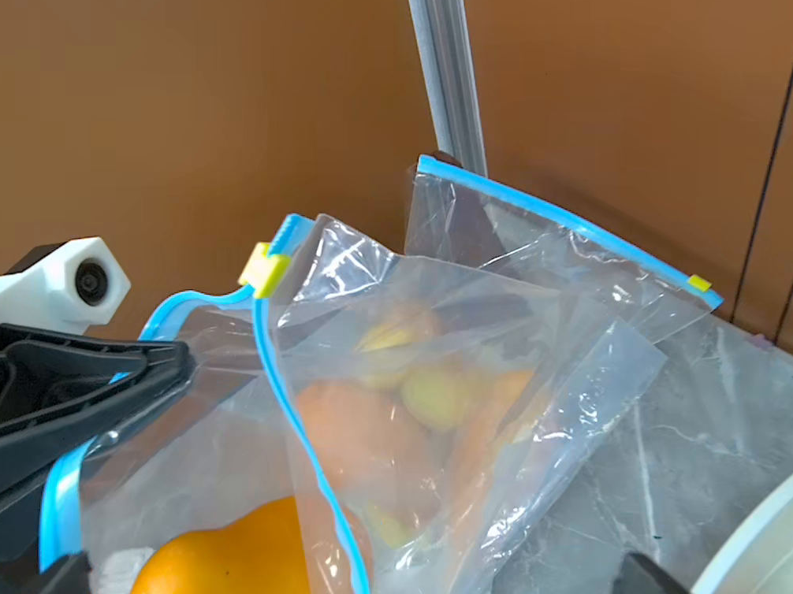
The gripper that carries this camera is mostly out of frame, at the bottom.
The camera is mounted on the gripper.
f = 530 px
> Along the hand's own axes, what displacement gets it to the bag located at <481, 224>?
right 109 millimeters, down 77 millimeters and forward 372 millimeters
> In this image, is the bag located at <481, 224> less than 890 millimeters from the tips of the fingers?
yep
